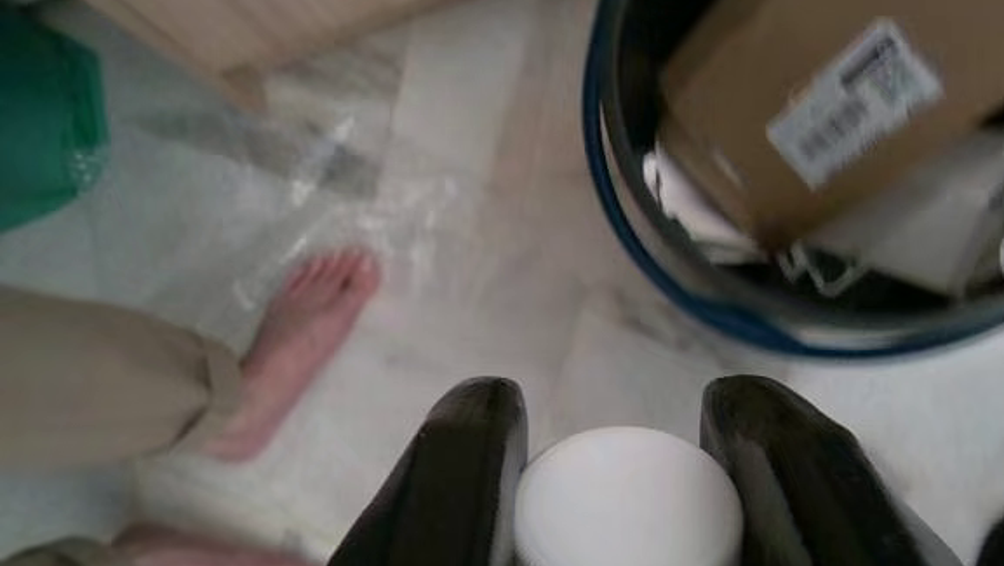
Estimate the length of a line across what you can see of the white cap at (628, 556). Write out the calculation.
Physical size: about 2.4 cm
Opposite edges: (517, 556), (738, 556)
Size in the image = 738 - 517 = 221 px
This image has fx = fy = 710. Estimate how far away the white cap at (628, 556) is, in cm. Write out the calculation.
Distance = focal length * physical size / size in the image = 710 * 2.4 / 221 = 7.7 cm
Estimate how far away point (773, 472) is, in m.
0.072
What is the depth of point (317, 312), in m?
0.638
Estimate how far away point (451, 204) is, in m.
0.665
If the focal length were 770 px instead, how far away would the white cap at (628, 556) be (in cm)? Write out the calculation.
Distance = focal length * physical size / size in the image = 770 * 2.4 / 221 = 8.4 cm
